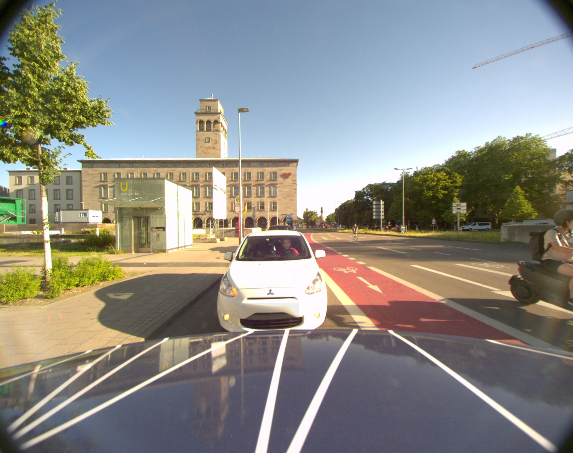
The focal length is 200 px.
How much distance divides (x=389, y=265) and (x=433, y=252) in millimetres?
4980

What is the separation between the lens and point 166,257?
10581 millimetres

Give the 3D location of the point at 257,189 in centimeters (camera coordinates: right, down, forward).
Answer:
(-845, -1084, 5581)

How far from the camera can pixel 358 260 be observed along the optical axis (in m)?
9.37

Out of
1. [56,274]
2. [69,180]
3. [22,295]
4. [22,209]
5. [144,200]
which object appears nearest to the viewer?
[22,295]

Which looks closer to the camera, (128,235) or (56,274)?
(56,274)

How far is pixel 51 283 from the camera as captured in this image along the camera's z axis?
4552 millimetres

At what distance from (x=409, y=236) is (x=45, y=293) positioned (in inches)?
980

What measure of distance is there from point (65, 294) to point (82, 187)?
257ft

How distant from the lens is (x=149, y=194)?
11.3 metres

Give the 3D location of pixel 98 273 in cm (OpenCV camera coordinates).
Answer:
(-538, 128, 573)

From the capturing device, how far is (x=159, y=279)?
631cm

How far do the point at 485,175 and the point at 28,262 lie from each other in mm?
81974

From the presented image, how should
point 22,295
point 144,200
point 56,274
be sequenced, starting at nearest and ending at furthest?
point 22,295 < point 56,274 < point 144,200

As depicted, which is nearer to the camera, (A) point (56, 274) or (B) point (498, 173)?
(A) point (56, 274)

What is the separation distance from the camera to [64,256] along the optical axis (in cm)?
1070

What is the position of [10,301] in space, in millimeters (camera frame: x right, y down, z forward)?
(-5358, 1403, 3885)

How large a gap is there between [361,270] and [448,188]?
208 feet

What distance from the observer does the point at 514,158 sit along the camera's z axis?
55.5 m

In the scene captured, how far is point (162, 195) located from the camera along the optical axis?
37.0 ft

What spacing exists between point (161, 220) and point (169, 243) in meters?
1.39

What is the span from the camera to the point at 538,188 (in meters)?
54.0

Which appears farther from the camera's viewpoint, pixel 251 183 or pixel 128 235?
pixel 251 183
